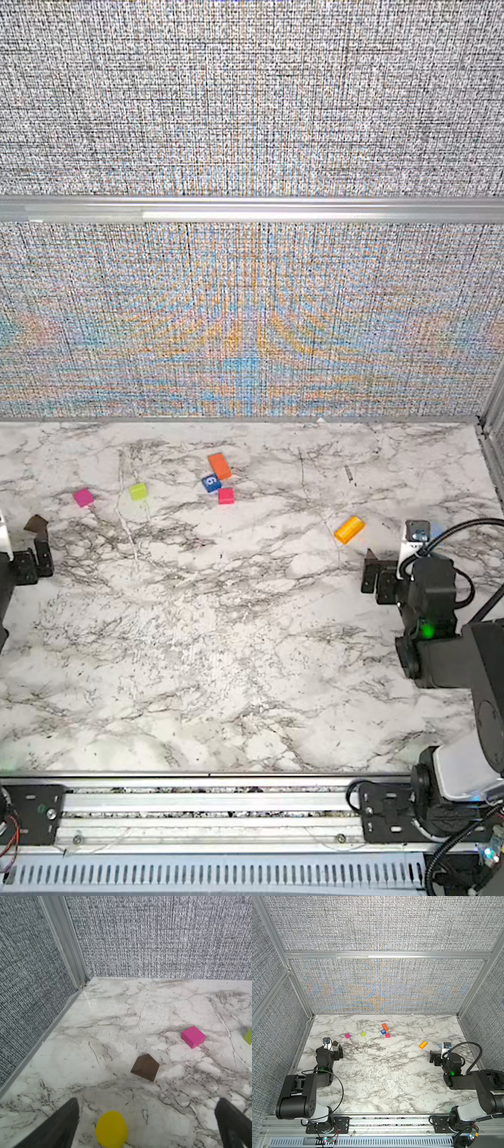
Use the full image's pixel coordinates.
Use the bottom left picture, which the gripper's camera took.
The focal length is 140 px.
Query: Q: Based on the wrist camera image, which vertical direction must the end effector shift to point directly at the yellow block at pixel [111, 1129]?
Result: down
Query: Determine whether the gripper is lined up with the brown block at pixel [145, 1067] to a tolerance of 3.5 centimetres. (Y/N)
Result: N
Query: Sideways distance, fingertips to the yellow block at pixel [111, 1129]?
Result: 3.5 centimetres left
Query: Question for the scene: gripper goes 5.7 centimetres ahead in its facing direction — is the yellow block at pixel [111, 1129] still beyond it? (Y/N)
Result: N
